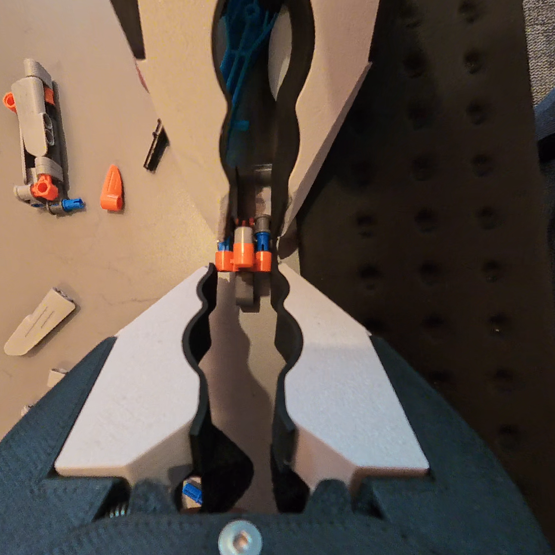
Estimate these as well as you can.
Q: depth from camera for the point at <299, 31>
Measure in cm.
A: Close to 11.2 centimetres.
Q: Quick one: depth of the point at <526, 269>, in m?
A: Roughly 0.148 metres from the viewpoint.
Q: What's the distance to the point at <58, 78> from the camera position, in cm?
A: 17.6 centimetres or so.
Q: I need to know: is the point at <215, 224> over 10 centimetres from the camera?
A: Yes.
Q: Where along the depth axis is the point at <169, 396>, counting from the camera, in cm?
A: Its depth is about 7.2 centimetres.
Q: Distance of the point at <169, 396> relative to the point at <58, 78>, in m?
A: Looks like 0.189 metres.
